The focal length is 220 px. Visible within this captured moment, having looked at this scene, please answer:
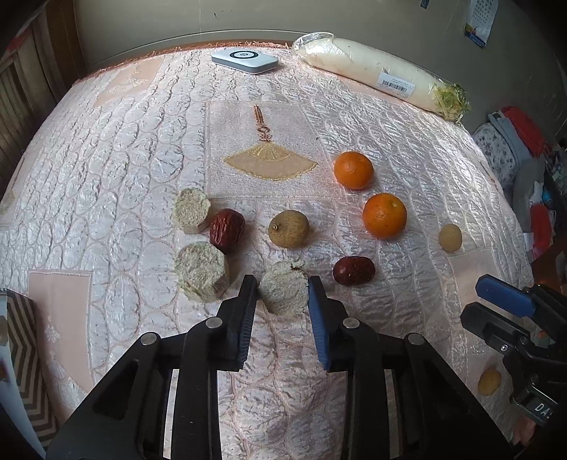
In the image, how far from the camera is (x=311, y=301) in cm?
10.8

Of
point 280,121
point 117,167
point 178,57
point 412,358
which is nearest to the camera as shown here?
point 412,358

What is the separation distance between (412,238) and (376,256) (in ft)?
0.148

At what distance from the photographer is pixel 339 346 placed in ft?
0.239

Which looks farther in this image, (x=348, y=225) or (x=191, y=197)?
(x=348, y=225)

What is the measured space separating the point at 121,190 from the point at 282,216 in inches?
5.35

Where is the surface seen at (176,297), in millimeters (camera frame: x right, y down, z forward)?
(-64, 41, 120)

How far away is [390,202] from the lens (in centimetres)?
14.0

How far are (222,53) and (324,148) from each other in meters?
0.243

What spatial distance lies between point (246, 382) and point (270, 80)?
31.9 cm

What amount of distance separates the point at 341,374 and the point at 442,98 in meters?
0.401

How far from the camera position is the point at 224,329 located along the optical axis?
78mm

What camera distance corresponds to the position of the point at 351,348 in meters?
0.070

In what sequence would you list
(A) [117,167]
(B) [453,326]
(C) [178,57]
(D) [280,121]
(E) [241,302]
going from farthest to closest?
(C) [178,57]
(D) [280,121]
(A) [117,167]
(B) [453,326]
(E) [241,302]

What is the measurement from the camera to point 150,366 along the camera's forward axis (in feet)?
0.173

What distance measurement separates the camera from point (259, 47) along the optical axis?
304mm

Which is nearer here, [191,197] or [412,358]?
[412,358]

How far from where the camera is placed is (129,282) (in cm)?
11.7

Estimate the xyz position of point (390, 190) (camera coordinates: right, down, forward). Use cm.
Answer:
(10.2, -3.8, 18.1)

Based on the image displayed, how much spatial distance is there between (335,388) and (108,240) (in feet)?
0.612

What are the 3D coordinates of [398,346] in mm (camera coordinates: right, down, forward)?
(46, 45, 67)

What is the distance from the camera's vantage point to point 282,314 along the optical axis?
0.115 meters

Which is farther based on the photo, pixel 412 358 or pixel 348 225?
pixel 348 225
